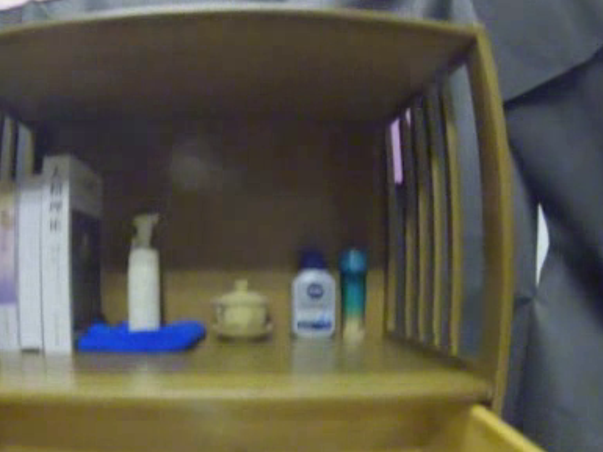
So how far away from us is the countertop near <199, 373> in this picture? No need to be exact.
442 mm.
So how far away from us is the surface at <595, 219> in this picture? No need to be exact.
855 mm.
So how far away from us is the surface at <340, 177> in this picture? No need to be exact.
745 mm.
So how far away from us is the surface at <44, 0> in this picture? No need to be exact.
1095 mm.
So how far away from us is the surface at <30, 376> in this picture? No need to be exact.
398 mm.
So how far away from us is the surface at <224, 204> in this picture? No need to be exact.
720 mm.
